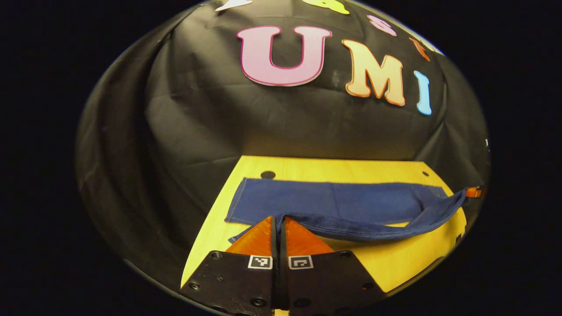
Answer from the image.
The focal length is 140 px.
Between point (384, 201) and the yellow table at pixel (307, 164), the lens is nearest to point (384, 201).
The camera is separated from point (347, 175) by 0.50 m.
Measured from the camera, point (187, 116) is 0.44 m away.
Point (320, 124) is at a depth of 0.48 m.
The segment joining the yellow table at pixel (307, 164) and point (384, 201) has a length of 0.34 m.
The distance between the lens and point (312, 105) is 0.44 m.
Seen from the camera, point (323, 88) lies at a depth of 0.40 m.
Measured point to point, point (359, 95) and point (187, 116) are 0.66 m apart.
